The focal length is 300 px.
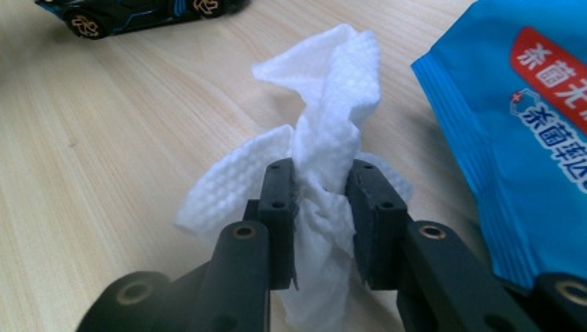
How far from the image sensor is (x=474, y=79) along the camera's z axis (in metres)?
0.102

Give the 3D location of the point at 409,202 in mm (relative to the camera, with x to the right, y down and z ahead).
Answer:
(45, 14, 116)

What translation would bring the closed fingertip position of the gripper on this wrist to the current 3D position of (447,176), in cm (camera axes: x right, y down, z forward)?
(5.4, -0.2, 1.0)

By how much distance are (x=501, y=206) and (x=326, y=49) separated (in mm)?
88

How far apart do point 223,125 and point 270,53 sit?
0.055 m

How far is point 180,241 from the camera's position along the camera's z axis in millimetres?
129

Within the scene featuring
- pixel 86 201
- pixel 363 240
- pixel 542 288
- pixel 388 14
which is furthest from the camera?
pixel 388 14

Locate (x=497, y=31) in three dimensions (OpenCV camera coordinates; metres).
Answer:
(0.065, -0.043, 0.094)

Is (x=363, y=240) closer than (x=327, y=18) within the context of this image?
Yes

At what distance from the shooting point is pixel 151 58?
0.197 metres

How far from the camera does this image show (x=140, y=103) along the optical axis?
0.583 feet

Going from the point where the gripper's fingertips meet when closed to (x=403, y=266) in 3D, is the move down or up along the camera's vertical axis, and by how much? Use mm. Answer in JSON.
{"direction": "down", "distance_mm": 17}

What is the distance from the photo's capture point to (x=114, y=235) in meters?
0.136

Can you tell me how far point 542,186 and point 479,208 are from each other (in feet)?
0.061

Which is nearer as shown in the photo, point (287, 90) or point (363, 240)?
point (363, 240)

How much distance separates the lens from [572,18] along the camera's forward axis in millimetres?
80

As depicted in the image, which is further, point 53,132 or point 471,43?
point 53,132

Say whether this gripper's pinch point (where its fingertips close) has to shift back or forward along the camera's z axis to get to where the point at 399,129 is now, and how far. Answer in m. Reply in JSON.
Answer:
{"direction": "forward", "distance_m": 0.025}

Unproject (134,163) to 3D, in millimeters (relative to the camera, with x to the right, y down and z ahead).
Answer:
(-82, -1, 155)

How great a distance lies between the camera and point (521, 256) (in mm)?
76

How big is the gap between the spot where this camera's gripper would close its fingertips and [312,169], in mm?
18

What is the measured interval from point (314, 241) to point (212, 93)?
0.116 metres

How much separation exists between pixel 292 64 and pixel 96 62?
0.154 meters

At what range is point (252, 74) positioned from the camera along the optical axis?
0.173 metres

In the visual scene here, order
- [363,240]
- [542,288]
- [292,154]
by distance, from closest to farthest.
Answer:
[542,288]
[363,240]
[292,154]

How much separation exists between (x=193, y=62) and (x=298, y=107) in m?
0.081

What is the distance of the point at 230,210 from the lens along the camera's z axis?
0.336 feet
